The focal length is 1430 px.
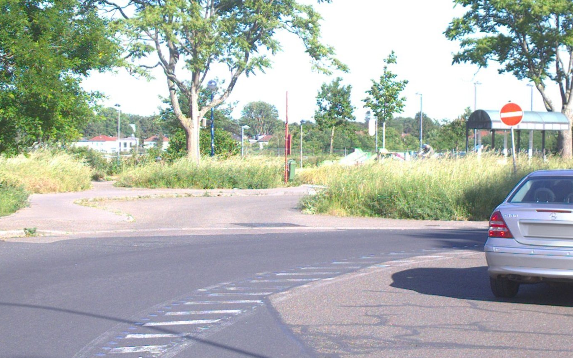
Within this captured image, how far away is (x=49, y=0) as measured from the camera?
32026 millimetres

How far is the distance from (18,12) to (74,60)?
181 cm

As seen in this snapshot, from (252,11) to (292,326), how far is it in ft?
146

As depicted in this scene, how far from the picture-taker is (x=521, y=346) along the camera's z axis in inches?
470

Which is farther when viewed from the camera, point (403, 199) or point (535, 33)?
point (535, 33)

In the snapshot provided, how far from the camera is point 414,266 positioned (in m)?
19.2

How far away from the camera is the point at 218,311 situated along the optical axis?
1375cm

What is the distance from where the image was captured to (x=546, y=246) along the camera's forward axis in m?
14.2

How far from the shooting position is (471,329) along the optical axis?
1291cm

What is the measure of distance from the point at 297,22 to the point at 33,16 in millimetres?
23688

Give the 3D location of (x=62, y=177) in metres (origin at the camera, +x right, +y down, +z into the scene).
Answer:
(-7.08, -0.03, 45.15)

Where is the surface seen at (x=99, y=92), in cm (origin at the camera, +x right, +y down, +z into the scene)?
(-438, -201, 3340)

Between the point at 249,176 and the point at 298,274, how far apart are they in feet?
112

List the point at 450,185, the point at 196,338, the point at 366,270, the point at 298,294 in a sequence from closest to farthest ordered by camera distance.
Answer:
the point at 196,338
the point at 298,294
the point at 366,270
the point at 450,185

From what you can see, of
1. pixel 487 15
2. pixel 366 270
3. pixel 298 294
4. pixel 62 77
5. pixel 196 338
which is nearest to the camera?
pixel 196 338

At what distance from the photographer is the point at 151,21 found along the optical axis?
50583 mm

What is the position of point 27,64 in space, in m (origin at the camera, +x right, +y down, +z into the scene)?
(-5.67, -2.49, 31.23)

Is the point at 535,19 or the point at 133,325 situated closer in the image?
the point at 133,325

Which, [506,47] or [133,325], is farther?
[506,47]

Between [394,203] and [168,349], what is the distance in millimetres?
25667

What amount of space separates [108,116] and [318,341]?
854 inches

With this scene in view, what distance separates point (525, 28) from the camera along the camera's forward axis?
218 ft

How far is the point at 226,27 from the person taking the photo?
49932mm
